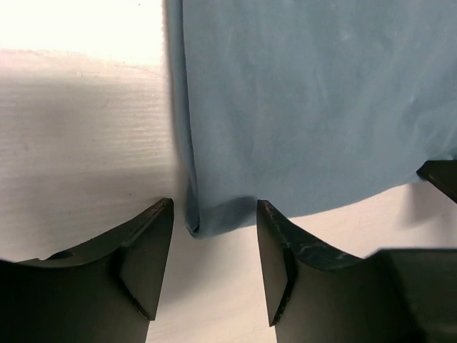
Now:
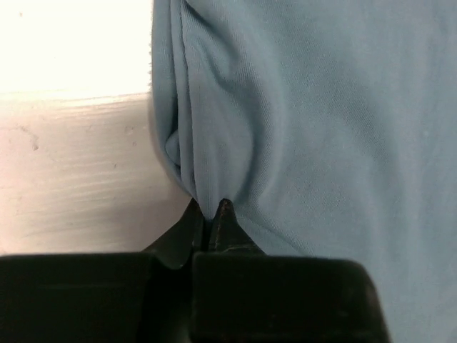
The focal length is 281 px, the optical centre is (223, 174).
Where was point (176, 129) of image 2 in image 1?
moved
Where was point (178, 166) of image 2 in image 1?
moved
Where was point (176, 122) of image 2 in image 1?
moved
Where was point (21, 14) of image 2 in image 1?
out of view
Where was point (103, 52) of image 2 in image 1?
out of view
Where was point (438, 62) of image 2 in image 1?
out of view
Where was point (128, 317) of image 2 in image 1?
on the gripper
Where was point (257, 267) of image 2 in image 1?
on the gripper
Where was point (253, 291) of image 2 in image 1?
on the gripper
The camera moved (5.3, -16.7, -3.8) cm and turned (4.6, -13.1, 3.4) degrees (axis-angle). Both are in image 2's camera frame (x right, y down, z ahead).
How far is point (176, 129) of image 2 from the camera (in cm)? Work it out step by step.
Match in image 1: it moved, so can't triangulate
Depth by eye ≈ 13.3 cm
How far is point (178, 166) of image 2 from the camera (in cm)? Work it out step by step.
Match in image 1: it moved, so can't triangulate
Depth by eye ≈ 13.8 cm
